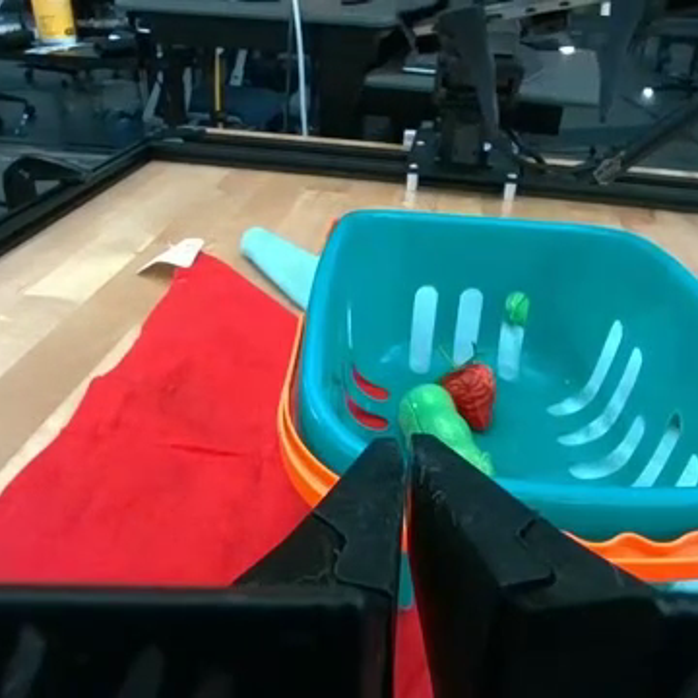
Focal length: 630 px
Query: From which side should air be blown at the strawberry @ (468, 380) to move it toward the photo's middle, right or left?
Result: Right.
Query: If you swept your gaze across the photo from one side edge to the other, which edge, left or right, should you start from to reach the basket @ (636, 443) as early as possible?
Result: Right.
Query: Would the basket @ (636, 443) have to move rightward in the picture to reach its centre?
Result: No.
